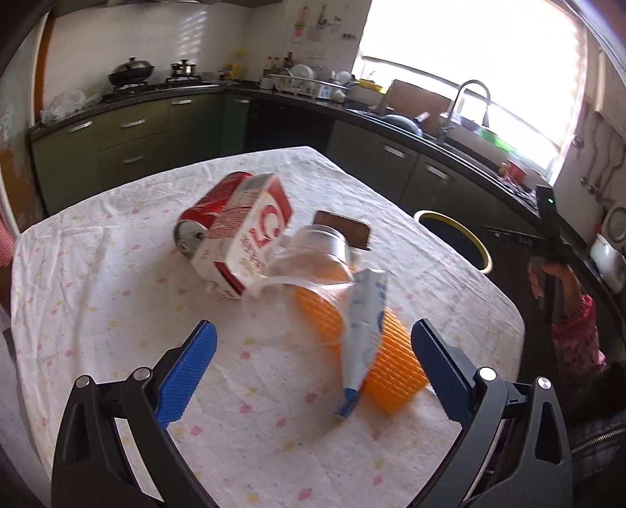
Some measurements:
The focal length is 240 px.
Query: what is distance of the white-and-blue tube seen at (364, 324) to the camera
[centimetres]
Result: About 16.5 centimetres
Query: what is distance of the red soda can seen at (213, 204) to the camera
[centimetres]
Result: About 21.0 centimetres
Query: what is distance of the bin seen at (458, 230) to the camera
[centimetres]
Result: About 57.4 centimetres
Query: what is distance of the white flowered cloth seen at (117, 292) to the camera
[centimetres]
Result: About 17.6 centimetres
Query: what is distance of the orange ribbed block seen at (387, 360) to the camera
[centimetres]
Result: About 16.7 centimetres
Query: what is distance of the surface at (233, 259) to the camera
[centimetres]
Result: About 16.5 centimetres
